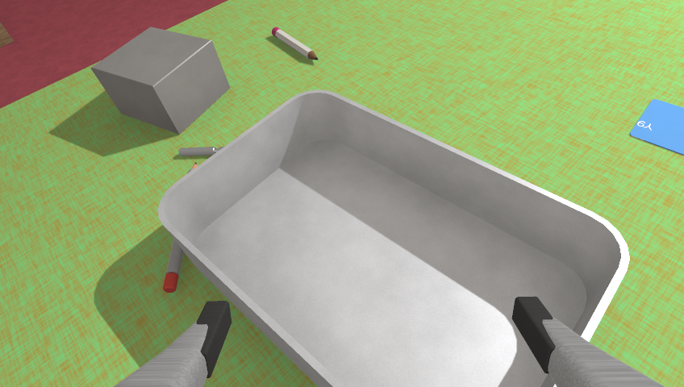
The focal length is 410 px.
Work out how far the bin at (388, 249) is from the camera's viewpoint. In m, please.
The bin at (388, 249) sits about 0.274 m away.
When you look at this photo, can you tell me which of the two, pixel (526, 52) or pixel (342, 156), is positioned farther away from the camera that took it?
That's pixel (526, 52).
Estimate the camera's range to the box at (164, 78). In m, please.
It's 0.348 m away.
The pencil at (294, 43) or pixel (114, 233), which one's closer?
It looks like pixel (114, 233) is nearer.
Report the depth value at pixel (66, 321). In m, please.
It's about 0.271 m away.
